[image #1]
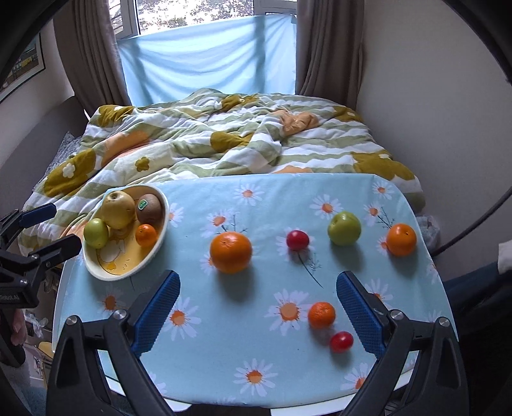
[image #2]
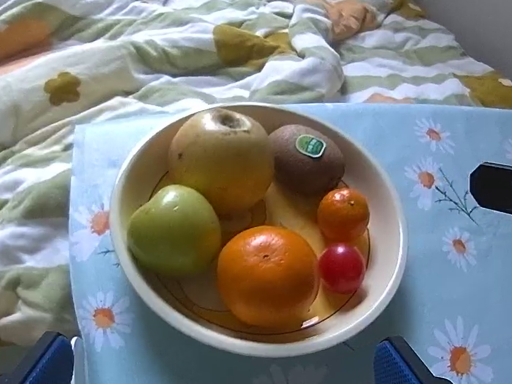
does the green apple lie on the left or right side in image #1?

Right.

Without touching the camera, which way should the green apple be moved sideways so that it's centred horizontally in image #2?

Right.

